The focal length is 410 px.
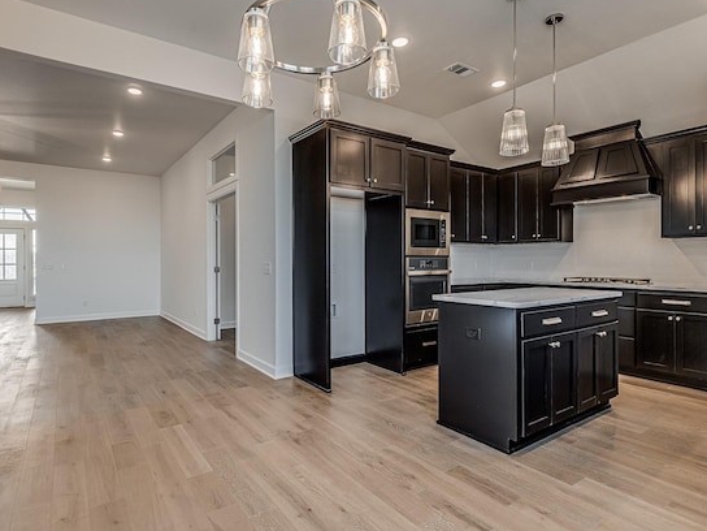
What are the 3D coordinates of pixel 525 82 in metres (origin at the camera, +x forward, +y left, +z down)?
(4.65, -1.87, -1.99)

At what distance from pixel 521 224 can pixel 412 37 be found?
10.0ft

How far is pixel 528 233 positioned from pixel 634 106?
178 centimetres

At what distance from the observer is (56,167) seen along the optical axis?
767cm

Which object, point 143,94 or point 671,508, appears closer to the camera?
point 671,508

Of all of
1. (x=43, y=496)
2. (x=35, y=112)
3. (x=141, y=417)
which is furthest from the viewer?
(x=35, y=112)

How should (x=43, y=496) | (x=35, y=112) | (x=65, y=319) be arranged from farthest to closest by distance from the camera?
1. (x=65, y=319)
2. (x=35, y=112)
3. (x=43, y=496)

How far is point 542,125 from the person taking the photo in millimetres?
5243

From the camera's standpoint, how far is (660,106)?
4.37m

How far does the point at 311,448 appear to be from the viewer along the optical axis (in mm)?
2642

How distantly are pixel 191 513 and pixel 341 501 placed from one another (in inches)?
28.8

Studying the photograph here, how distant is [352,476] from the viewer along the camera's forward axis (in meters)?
2.29

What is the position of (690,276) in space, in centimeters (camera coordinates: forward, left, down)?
(444, -347, 12)

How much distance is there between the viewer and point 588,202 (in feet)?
15.9

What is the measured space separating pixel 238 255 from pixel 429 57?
9.86 feet

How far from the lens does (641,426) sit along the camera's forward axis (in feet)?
10.1

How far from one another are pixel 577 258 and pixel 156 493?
5252mm

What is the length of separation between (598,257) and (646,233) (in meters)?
0.55

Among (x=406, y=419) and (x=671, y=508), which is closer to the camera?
(x=671, y=508)

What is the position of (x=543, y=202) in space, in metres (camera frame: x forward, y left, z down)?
(5.47, -2.45, -0.81)

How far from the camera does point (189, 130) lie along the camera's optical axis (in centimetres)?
588

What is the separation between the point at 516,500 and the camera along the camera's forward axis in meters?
2.09

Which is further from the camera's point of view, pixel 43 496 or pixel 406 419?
pixel 406 419
